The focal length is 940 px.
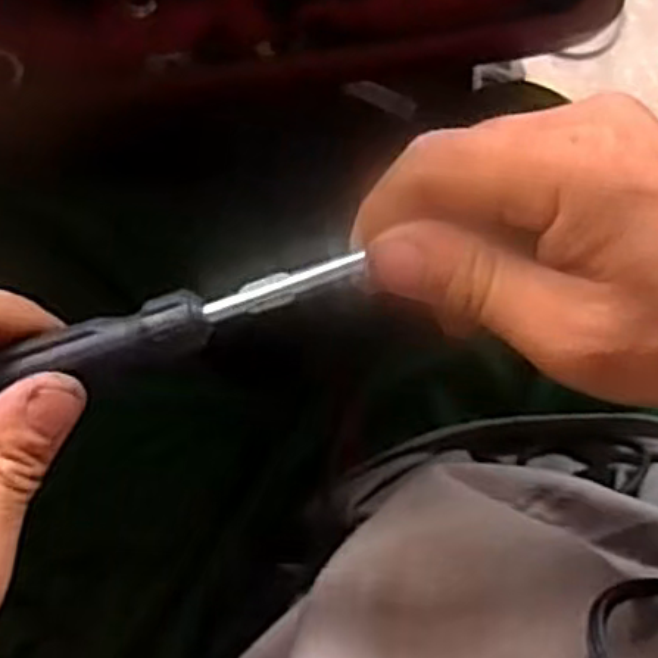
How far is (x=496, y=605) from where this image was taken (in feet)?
1.175

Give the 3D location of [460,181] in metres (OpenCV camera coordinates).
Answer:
(0.035, -0.039, 0.243)

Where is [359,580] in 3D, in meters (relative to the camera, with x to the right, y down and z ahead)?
(0.012, 0.092, 0.360)

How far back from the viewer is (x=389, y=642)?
0.347 metres

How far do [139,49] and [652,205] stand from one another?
31.0cm

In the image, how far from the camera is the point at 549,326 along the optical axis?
240 mm

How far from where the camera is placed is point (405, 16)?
0.460m

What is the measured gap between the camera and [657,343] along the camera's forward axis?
235mm

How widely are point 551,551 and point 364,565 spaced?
73 millimetres

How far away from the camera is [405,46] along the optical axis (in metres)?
0.468

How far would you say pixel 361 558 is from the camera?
0.366m

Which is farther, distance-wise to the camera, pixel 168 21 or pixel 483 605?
pixel 168 21

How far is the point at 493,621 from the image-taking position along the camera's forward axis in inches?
13.94

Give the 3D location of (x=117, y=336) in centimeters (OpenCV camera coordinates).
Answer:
(-5.9, 0.1, 27.2)

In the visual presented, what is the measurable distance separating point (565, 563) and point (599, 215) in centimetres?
18.2

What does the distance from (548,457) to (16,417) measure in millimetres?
299

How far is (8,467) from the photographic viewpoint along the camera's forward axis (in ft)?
0.869

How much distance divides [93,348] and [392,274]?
87 mm

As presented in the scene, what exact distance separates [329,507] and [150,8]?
256 millimetres
